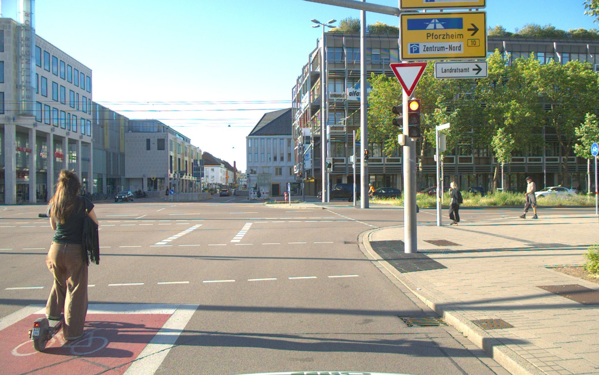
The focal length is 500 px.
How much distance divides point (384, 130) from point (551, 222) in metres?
42.3

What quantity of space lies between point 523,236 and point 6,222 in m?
19.5

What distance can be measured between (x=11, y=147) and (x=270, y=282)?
62767 millimetres

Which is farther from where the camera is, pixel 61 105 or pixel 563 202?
pixel 61 105

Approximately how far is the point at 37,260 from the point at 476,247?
9.53 m

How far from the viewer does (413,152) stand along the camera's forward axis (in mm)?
62550

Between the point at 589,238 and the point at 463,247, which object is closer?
the point at 463,247

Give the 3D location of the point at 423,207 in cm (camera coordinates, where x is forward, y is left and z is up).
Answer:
(2899, -688, -126)

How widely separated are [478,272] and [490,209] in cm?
2065

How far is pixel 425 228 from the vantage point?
1735 centimetres

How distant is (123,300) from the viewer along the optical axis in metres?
6.66

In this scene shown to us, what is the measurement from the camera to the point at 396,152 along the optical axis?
6834 centimetres

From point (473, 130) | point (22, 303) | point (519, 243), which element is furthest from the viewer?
point (473, 130)

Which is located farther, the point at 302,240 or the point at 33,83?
the point at 33,83

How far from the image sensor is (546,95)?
6387 centimetres

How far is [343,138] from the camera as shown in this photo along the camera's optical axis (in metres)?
65.9

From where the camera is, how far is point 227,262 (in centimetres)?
991

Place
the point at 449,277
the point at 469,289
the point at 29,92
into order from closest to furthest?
the point at 469,289 → the point at 449,277 → the point at 29,92

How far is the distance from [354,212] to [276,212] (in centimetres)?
400

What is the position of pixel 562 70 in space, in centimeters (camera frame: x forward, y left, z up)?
(6088, -3115, 1307)

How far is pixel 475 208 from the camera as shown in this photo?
29.2 m

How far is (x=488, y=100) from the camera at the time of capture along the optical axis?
58644 millimetres

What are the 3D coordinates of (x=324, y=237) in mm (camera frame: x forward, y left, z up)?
(14436, -587, -1453)
